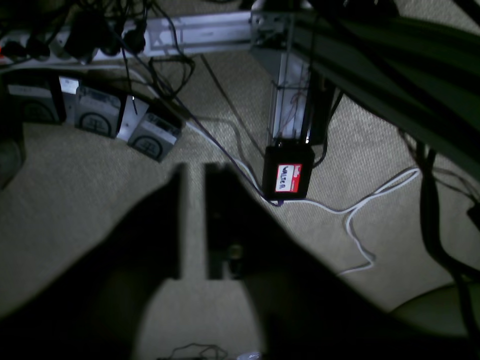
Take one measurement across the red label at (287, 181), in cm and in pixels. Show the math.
Physical size: about 6.5 cm
Opposite edges: (286, 192), (290, 164)
Size in the image = sqrt((290 - 286)^2 + (192 - 164)^2) = 28 px
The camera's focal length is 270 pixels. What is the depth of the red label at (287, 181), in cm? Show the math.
Depth = focal length * physical size / size in the image = 270 * 6.5 / 28 = 62.7 cm
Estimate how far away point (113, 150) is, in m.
0.676
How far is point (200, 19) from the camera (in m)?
0.434
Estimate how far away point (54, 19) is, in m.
0.425
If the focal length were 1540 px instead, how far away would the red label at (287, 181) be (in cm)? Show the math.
Depth = focal length * physical size / size in the image = 1540 * 6.5 / 28 = 357.5 cm
